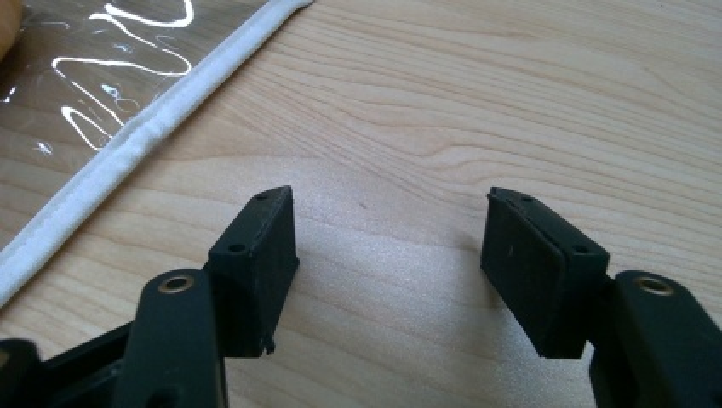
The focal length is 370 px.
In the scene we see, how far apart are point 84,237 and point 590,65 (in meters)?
0.192

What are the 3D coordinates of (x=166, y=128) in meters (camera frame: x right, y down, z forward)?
(-0.065, -0.025, 0.123)

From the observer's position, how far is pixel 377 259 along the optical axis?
0.108 m

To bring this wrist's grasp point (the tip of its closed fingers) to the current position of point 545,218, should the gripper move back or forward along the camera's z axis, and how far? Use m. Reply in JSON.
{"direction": "back", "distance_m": 0.037}

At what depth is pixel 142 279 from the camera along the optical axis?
0.342 ft

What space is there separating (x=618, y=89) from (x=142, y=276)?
0.587 feet

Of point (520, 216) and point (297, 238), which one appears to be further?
point (297, 238)

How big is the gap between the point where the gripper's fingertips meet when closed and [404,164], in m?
0.024

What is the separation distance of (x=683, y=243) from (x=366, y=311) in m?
0.098

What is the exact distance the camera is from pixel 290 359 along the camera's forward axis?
0.094 m

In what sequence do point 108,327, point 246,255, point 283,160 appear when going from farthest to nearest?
point 283,160 > point 108,327 > point 246,255

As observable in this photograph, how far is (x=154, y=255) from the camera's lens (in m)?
0.108

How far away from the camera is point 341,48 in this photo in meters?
0.152

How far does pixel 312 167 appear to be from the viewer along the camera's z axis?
4.86 inches

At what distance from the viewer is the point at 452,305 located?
102 mm

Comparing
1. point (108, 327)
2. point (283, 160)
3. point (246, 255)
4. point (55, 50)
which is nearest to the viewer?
point (246, 255)

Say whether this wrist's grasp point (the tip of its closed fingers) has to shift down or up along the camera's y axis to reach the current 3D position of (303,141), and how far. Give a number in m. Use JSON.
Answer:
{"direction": "up", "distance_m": 0.028}

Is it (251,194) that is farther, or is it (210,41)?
(210,41)

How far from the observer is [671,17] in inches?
6.46

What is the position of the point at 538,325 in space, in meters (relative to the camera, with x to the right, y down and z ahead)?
(0.034, 0.024, 0.071)

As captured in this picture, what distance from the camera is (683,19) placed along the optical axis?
163mm

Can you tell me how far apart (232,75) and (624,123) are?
14.8cm

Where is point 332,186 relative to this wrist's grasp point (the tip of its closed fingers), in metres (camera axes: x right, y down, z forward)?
(-0.018, -0.012, 0.008)

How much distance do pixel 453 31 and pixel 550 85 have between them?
47 millimetres

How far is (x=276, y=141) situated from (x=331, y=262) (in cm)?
4.9

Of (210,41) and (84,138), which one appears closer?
(84,138)

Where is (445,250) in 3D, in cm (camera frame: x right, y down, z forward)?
(2.5, 1.4, 10.9)
